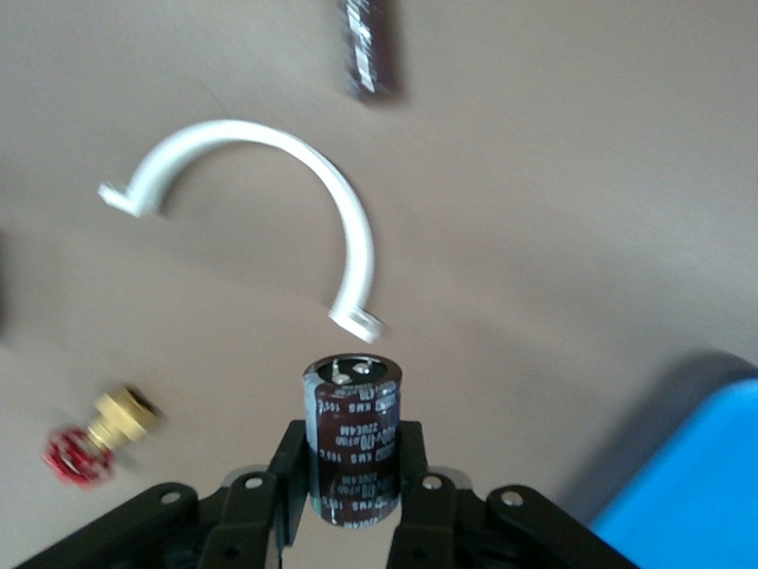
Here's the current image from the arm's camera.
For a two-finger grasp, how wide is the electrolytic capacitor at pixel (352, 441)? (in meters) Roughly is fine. 0.03 m
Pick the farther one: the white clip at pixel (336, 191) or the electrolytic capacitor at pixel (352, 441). The white clip
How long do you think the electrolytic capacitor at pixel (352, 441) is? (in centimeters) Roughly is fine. 5 cm
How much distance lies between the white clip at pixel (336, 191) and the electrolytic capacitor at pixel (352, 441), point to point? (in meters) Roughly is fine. 0.18 m
